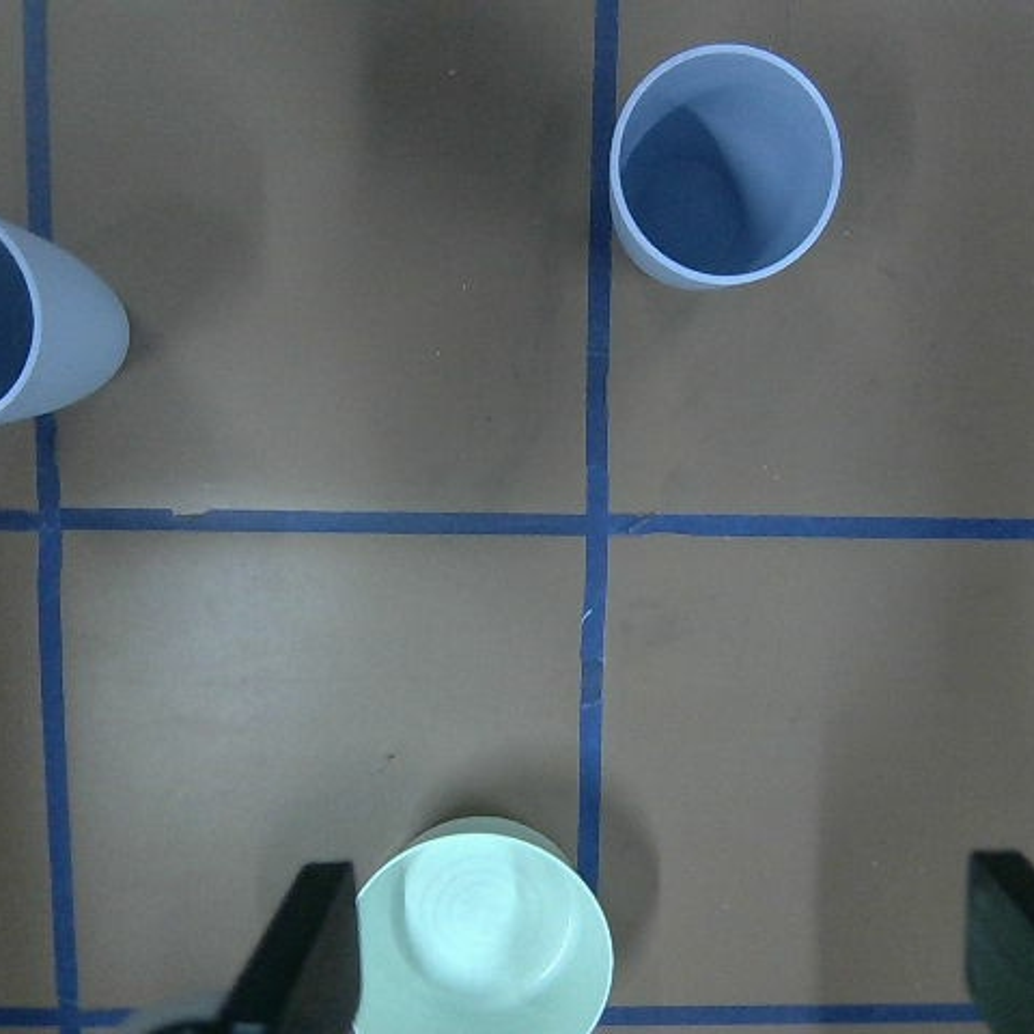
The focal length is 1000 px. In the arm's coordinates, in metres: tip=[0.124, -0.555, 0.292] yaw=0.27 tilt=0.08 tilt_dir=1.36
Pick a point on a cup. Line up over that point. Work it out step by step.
Cup: at (5, 332)
Going straight down, the gripper lands at: (586, 617)
Gap right in the image ≈ -0.244 m
Gap up in the image ≈ 0.130 m
Image right, in the arm's axes = (cos(yaw), sin(yaw)) = (cos(0.27), sin(0.27)) = (0.964, 0.267)
Image up, in the arm's axes = (-sin(yaw), cos(yaw)) = (-0.267, 0.964)
Move = gap right · image right + gap up · image up = -0.244 · (0.964, 0.267) + 0.130 · (-0.267, 0.964) = (-0.270, 0.060) m
Target = tip + move = (0.124, -0.555) + (-0.270, 0.060) = (-0.146, -0.495) m
Distance to move = √((-0.270)² + 0.060²) = 0.277 m
Lined up before moving (within 0.02 m)? 0.277 ≥ 0.02, so no
